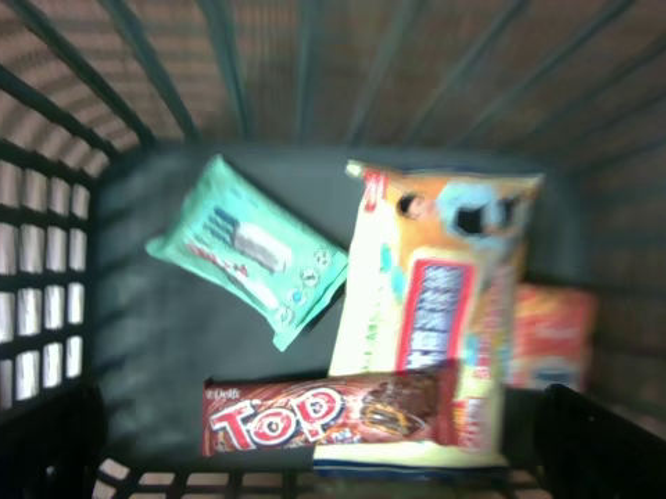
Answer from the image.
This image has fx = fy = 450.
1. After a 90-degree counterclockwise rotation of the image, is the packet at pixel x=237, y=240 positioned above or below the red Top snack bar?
below
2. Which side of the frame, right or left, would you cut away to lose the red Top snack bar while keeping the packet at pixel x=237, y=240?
right
